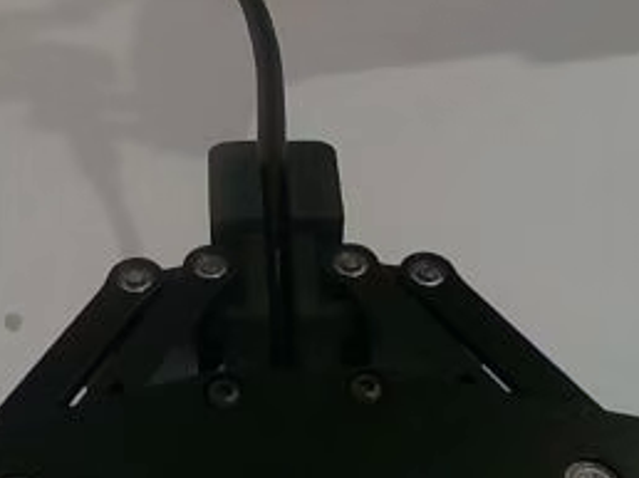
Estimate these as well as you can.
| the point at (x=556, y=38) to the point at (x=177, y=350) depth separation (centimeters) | 17 |
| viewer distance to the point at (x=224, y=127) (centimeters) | 30 |
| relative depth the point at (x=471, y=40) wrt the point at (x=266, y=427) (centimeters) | 20 |
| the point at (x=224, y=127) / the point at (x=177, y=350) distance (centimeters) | 17 |
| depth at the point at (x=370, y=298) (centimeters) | 15 |
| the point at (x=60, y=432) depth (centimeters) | 11 |
